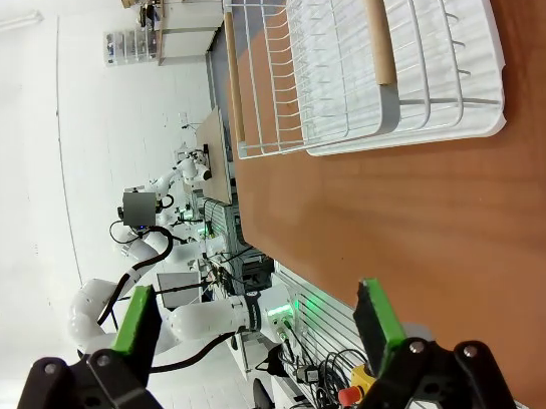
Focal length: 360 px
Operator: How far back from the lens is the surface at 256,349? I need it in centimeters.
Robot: 221.6
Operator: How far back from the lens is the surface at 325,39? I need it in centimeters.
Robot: 56.5
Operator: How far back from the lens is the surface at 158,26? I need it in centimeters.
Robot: 349.5
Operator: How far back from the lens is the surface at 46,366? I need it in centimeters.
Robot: 8.7
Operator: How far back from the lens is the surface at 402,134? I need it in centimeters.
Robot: 42.2
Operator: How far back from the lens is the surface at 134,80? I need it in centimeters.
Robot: 379.2
